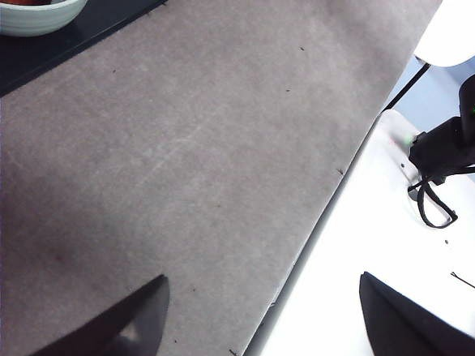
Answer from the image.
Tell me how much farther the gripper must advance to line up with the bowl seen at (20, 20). The bowl seen at (20, 20) is 158 millimeters ahead.
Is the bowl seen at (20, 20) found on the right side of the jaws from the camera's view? no
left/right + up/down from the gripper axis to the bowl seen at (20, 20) Move the gripper 160 millimeters left and 94 millimeters up.
